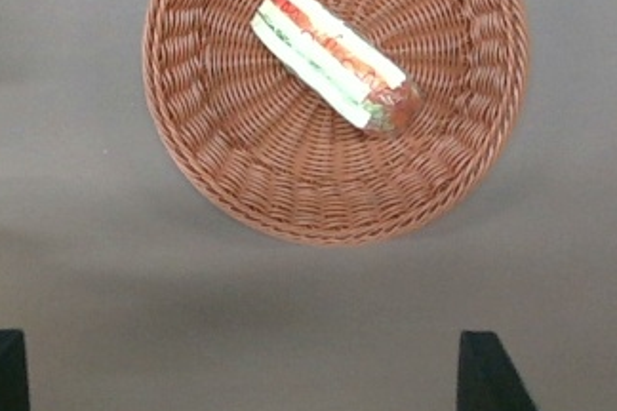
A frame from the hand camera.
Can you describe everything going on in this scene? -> A round, reddish-brown woven basket sits on a smooth grey surface, partly cut off by the top of the picture. Inside it lies a long item that looks like a wrapped sandwich, with white, green and red on it. Two dark gripper fingers poke in at the bottom of the view.
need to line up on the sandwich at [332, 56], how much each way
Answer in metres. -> right 0.034 / up 0.028
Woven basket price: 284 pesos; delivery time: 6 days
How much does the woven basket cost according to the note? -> 284 pesos
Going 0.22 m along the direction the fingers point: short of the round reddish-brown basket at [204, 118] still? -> Yes.
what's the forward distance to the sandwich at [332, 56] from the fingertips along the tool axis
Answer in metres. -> 0.366
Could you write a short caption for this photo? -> A packaged sandwich rests in a round woven basket on a plain grey surface.
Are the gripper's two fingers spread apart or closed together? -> They are spread wide apart.
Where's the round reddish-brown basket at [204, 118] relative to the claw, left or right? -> left
